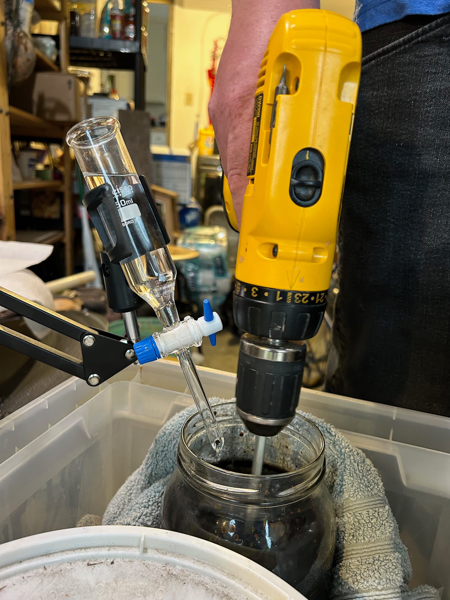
Question: In three-dimensional space, how far apart are the yellow cordless drill at (293, 207) and the metal mixing shaft at (258, 455) in metres?
Answer: 0.154

Question: In terms of distance to the camera, which is greater: point (385, 395) or the metal mixing shaft?
Answer: point (385, 395)

Question: Distance, point (104, 365) to the graduated glass cylinder at (140, 232) in metres?
Answer: 0.085

Question: Next, the distance between point (385, 395) and point (374, 35). In metres, please.
Answer: 0.303

Question: What depth does the camera see the yellow cordless drill at in metres?
Answer: 0.323

Question: Find the depth of the graduated glass cylinder at (140, 232). In metres, please.
Answer: 0.345

Question: Give me the range from the camera to point (374, 35). In metres, please.
Answer: 0.462

